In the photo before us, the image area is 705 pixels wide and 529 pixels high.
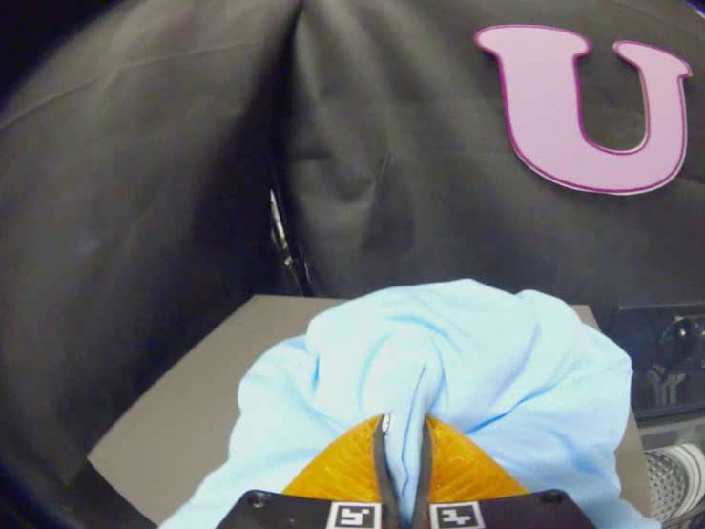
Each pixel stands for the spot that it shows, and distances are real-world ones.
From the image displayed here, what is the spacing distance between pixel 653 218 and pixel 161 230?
603mm

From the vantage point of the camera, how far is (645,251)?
1.015 ft

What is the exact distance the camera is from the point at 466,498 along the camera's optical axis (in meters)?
0.059

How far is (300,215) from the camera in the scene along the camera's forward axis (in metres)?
0.461

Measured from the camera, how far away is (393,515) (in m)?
0.055

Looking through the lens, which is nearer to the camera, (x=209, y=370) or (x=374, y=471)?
(x=374, y=471)

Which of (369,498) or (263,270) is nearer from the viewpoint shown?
(369,498)

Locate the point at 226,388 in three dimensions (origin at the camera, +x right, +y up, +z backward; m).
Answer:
(-0.102, -0.104, -0.211)

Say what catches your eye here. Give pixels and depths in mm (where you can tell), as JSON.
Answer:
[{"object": "light blue garment", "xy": [462, 360]}, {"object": "black cloth wall", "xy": [128, 179]}, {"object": "flat grey tabletop", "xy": [195, 417], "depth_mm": 179}, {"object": "pale perforated drum", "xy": [672, 479]}, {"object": "washing machine", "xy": [700, 398]}]

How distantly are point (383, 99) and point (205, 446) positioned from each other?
1.484 feet

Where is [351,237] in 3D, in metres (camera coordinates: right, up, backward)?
(-0.002, 0.047, -0.468)

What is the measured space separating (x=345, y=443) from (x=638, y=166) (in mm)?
476

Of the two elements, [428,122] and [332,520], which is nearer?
[332,520]

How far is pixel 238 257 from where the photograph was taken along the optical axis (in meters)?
0.368

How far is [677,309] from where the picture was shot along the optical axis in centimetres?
30.5

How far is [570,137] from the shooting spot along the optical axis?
299 millimetres

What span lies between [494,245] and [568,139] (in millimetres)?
209

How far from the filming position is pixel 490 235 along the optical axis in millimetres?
416
